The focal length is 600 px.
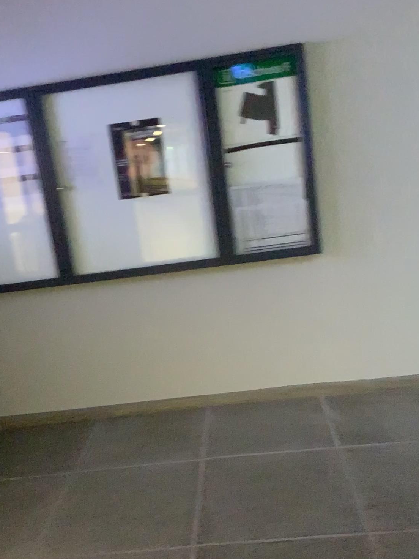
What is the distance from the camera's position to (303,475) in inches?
109

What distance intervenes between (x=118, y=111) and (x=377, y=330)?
6.39 ft

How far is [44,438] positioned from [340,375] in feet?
5.90

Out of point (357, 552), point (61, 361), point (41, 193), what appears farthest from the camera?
point (61, 361)

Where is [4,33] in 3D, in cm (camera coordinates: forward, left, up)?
(332, 113, 135)

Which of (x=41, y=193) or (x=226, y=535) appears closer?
(x=226, y=535)

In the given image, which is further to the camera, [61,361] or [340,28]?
[61,361]

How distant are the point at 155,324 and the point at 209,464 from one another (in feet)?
3.20

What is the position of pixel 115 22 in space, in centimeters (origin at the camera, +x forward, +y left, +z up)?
(329, 51, 139)

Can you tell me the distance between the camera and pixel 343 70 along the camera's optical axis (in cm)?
329

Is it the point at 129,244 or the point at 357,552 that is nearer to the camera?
the point at 357,552

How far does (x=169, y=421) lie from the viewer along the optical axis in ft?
11.6

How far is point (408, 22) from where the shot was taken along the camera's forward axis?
3.23 metres

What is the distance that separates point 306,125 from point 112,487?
2.15 meters

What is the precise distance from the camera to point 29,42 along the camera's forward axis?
131 inches

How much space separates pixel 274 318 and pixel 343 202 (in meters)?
0.78

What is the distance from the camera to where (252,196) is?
135 inches

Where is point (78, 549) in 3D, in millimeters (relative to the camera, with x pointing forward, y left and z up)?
(2415, 532, -1096)

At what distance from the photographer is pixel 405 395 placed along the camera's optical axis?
3427 millimetres

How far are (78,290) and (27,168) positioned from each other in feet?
2.51

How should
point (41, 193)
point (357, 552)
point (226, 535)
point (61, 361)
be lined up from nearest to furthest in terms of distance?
point (357, 552) → point (226, 535) → point (41, 193) → point (61, 361)

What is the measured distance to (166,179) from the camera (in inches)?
136

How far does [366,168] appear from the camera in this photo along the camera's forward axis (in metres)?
3.39
